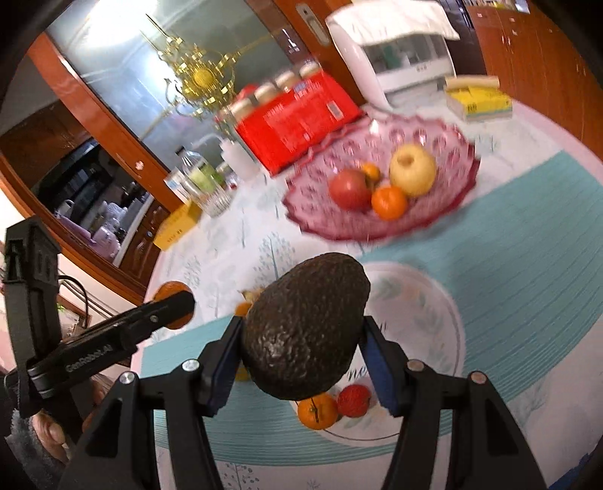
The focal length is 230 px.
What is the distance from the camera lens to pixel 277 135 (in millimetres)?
469

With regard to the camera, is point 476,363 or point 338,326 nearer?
point 338,326

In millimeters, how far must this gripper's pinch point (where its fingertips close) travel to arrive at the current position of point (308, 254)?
211

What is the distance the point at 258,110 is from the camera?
43.7 centimetres

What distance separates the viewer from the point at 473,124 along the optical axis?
0.308 meters

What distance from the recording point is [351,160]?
369mm

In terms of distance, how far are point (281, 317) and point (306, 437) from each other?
0.191m

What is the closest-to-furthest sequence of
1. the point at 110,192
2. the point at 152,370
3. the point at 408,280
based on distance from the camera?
1. the point at 408,280
2. the point at 152,370
3. the point at 110,192

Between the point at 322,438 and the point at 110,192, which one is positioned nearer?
the point at 322,438

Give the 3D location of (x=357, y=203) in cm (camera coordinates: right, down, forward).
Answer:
(7.4, -7.4, 29.6)

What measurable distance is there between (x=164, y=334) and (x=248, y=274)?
0.824ft

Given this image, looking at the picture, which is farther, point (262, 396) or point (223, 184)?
point (223, 184)

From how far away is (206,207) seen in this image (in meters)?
0.557

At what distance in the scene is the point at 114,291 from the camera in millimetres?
1035

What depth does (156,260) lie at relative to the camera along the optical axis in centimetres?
143.6

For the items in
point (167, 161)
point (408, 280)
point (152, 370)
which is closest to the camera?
point (408, 280)

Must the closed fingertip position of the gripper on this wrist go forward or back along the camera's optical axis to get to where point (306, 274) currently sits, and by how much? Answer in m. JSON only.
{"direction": "back", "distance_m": 0.022}

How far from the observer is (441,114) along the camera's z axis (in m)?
0.371

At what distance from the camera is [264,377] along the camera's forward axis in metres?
0.089

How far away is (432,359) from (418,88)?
56.6 centimetres

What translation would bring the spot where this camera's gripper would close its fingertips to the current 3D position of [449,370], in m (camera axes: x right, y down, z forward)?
(0.136, 0.067, 0.035)

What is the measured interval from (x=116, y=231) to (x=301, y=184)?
1570mm

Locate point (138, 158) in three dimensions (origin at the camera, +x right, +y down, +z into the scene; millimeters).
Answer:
(-561, -347, 587)

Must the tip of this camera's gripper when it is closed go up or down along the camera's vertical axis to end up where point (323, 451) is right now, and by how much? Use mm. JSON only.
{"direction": "down", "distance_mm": 159}

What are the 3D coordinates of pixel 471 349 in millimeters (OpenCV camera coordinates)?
(160, 86, 162)

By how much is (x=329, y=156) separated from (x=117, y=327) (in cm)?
38.4

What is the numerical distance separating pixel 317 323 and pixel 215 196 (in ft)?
1.818
